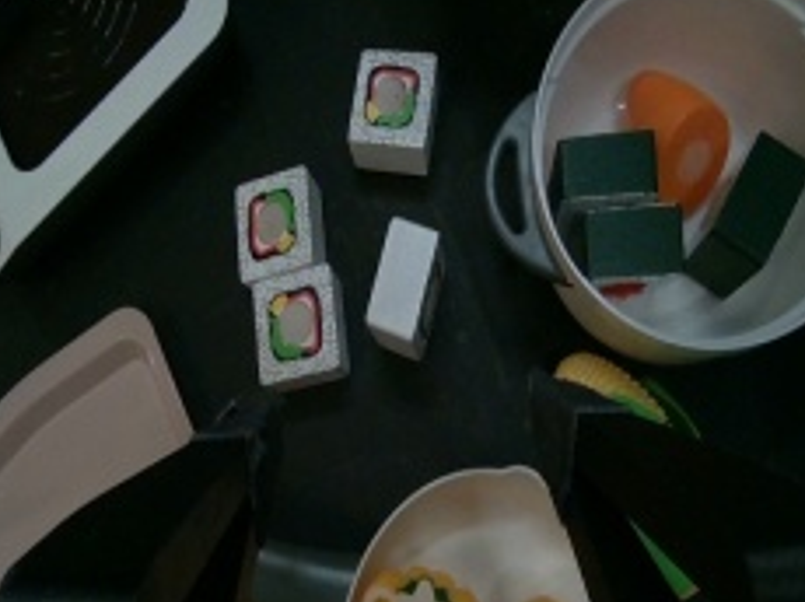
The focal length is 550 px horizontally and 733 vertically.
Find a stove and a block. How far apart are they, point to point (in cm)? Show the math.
Stove: pixel (57, 22), depth ≈ 28.5 cm
Block: pixel (393, 99), depth ≈ 25.2 cm
Difference in the image plane ≈ 18.0 cm
Depth difference = 28.5 - 25.2 = 3.3 cm
Straight-line distance = √(difference in the image plane² + depth difference²) = √(18.0² + 3.3²) = 18.3 cm
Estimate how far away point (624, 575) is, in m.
0.11
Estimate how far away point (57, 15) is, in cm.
28.6
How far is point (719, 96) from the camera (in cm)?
23.2
